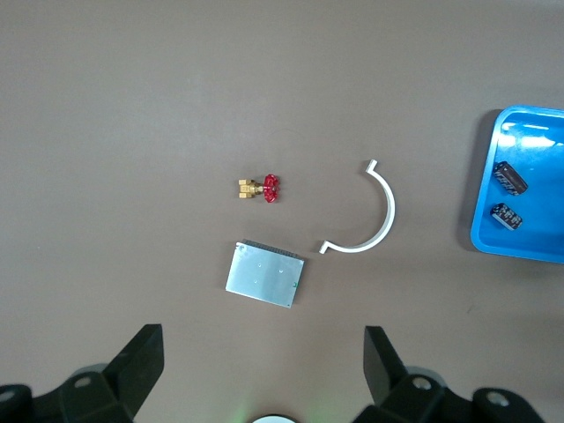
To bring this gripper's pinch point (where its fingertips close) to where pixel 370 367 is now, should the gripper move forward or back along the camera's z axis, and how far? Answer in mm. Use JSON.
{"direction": "back", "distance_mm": 25}

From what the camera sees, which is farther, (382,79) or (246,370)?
(246,370)

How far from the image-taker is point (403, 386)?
0.344 ft

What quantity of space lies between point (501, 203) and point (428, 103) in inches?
8.88

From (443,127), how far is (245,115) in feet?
1.198

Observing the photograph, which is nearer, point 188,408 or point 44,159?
point 44,159

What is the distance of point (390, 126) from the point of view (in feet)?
2.053

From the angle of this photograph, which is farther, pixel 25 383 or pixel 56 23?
pixel 25 383

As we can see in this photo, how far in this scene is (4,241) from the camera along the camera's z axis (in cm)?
69.8

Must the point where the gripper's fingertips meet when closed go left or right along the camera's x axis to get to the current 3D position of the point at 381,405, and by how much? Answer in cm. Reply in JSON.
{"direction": "right", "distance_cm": 3.6}

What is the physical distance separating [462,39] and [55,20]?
741 millimetres

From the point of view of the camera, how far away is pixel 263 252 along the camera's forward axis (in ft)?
2.094

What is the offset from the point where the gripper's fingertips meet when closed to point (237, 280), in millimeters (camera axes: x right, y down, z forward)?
(-80, 62, 486)

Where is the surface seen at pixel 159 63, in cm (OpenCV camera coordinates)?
(-23.2, -28.3, 63.1)

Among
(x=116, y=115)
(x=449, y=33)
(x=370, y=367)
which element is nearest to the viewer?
(x=370, y=367)

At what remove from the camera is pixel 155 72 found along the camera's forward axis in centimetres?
63.4

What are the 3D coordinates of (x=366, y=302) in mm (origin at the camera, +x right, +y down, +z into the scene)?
(161, 174, 677)

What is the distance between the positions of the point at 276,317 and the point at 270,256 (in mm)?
140

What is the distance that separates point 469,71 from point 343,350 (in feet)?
1.898

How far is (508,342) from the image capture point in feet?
2.209

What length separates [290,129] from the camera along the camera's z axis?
63.6cm

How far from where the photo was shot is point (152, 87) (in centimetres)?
63.8

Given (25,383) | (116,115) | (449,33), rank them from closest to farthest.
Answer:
(449,33), (116,115), (25,383)

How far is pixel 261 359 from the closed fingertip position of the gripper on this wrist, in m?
0.592

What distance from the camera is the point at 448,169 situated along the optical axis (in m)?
0.632

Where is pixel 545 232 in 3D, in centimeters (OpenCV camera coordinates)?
(48.9, 3.2, 63.5)

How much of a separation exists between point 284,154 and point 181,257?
0.951ft
